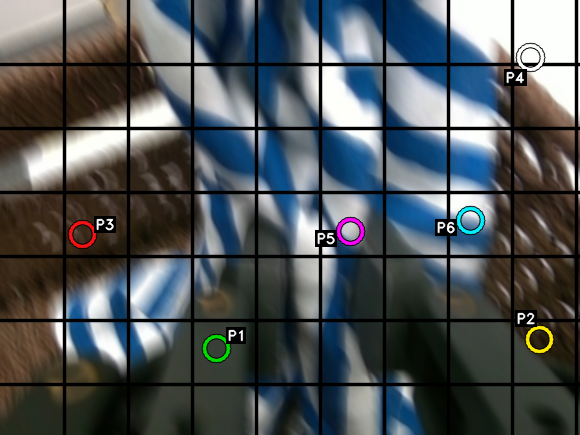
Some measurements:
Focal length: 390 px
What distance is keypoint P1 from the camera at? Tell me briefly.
59 millimeters, roughly.
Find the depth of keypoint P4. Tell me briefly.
Somewhere near 261 millimeters.
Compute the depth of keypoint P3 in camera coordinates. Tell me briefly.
Roughly 192 millimeters.
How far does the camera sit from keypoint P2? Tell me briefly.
Looks like 134 millimeters.
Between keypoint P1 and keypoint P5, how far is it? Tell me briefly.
Roughly 40 millimeters in a straight line.
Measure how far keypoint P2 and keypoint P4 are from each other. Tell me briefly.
About 206 millimeters apart.
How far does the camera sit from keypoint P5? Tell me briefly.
Around 86 millimeters.
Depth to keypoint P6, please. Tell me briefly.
92 millimeters.
